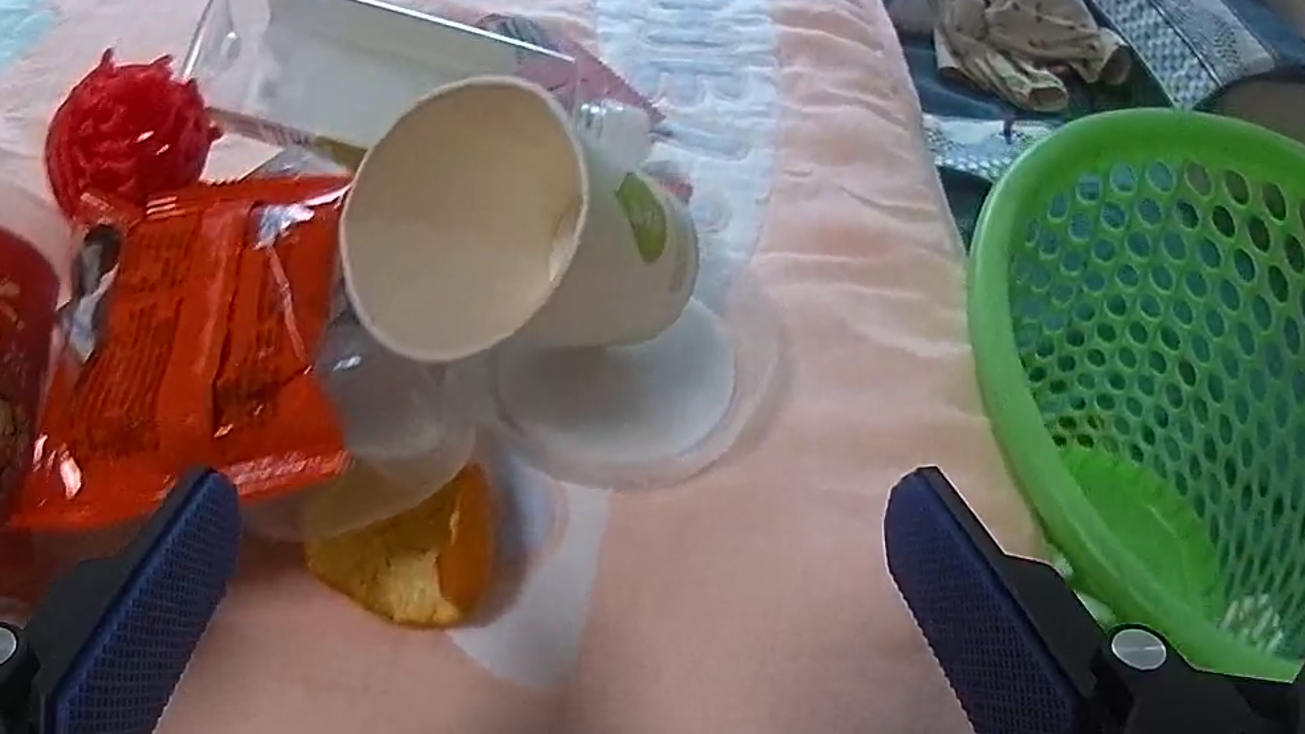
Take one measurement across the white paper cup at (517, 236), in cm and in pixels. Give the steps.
Actual span ≈ 6.2 cm
Endpoints: (501, 79), (528, 342)
Span in pixels = sqrt((528 - 501)^2 + (342 - 79)^2) = 264 px
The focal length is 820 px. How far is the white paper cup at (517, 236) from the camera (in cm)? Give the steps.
Depth = focal length * actual span / span in pixels = 820 * 6.2 / 264 = 19.3 cm
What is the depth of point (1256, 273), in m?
0.30
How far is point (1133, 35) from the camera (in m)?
0.85
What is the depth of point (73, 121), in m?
0.21
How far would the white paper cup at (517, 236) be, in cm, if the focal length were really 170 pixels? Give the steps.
Depth = focal length * actual span / span in pixels = 170 * 6.2 / 264 = 4.0 cm
